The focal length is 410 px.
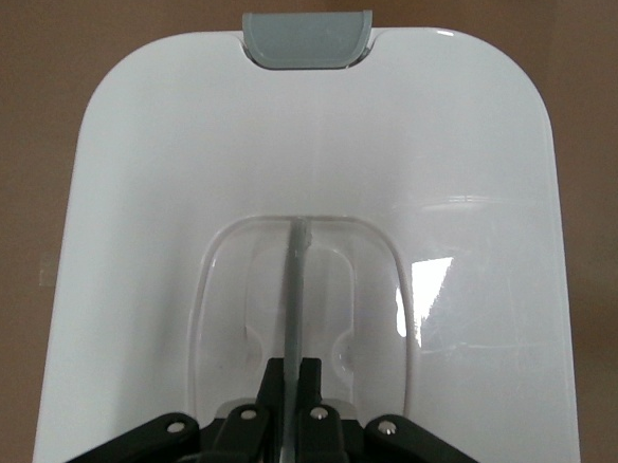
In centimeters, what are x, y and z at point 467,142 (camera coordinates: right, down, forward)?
(7.2, -4.1, 18.5)

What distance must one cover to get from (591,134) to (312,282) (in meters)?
0.417

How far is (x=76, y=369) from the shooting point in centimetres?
17.2

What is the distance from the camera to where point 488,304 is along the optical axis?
17.5 centimetres

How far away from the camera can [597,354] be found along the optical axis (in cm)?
44.8

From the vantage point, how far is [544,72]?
1.372 ft

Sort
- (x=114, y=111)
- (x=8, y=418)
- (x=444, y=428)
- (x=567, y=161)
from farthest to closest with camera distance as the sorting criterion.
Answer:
(x=567, y=161) > (x=8, y=418) > (x=114, y=111) > (x=444, y=428)

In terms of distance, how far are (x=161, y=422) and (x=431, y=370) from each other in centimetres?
11.2

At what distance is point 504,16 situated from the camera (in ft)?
1.324

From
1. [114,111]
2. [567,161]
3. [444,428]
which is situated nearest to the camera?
[444,428]

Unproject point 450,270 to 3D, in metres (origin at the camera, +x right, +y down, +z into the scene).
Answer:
(0.063, 0.017, 0.181)

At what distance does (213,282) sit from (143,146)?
7.1cm

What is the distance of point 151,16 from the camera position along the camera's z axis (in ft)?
1.044

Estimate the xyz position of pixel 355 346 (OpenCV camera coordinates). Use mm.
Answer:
(21, 53, 188)

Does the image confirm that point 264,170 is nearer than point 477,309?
No

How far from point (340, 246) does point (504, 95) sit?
4.02 inches

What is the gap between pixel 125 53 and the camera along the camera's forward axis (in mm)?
313

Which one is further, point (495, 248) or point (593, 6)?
point (593, 6)

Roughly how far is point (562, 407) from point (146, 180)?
0.658ft

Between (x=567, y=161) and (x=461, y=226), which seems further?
(x=567, y=161)

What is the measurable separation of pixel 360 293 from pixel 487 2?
0.363 m

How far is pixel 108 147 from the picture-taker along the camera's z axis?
188 mm

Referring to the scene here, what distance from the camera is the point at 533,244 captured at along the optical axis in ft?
0.574
